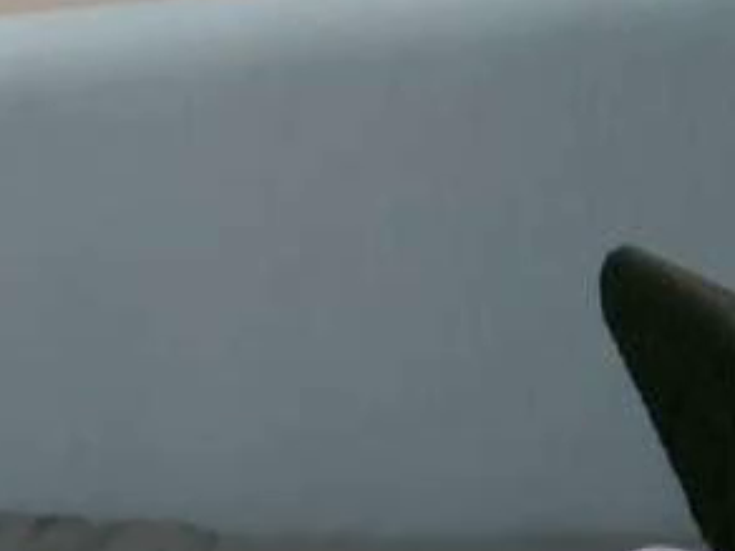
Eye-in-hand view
(1) For this image, determine the depth of pixel 522,481. (Unit: meters) Leave out the unit.
Solution: 0.792
(2) For this image, determine the depth of pixel 464,23. (Unit: meters) Leave out the unit.
Solution: 0.707
(3) For this image, determine the depth of pixel 59,383. (Unit: meters) Leave out the unit.
Solution: 0.786
